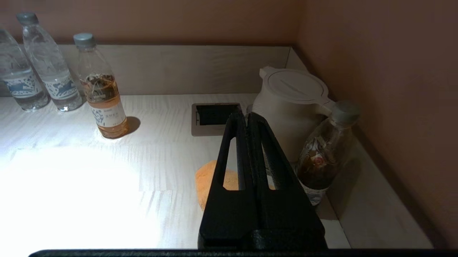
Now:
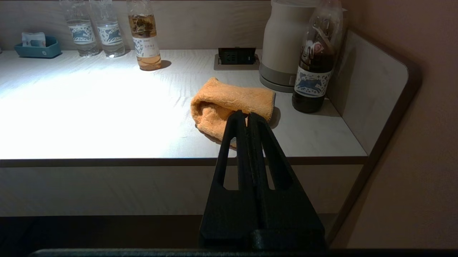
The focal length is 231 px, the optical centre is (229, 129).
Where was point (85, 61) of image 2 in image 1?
[30, 120]
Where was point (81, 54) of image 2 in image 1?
[22, 105]
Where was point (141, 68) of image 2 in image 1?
[103, 135]
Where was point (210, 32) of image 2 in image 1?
[186, 78]
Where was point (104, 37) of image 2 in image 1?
[52, 91]
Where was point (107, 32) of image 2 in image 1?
[56, 86]
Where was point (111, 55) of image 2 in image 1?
[64, 108]
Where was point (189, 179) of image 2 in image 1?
out of view
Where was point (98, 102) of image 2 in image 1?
[49, 208]
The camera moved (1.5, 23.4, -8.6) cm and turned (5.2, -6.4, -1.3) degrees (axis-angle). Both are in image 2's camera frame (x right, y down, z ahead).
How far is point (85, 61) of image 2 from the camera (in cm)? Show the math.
Same point in image 1: (30, 120)
Lens distortion: small
With the camera's turn undone = (30, 120) rotated by (-5.2, 6.4, 1.3) degrees = (71, 137)
Shift in y = 137 − 61 = 76 px
Pixels from centre = 137 − 129 = 8 px
Depth = (focal length × move down − pixels from centre × move ahead) / shift = (231 × 23.4 − 8 × (-8.6)) / 76 = (5405.4 − (-68.8)) / 76 = 5474.2 / 76 = 72.0 cm
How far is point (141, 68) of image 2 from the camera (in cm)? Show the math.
Same point in image 1: (103, 135)
Lens distortion: small
With the camera's turn undone = (103, 135) rotated by (-5.2, 6.4, 1.3) degrees = (134, 153)
Shift in y = 153 − 68 = 85 px
Pixels from centre = 153 − 129 = 24 px
Depth = (focal length × move down − pixels from centre × move ahead) / shift = (231 × 23.4 − 24 × (-8.6)) / 85 = (5405.4 − (-206.4)) / 85 = 5611.8 / 85 = 66.0 cm
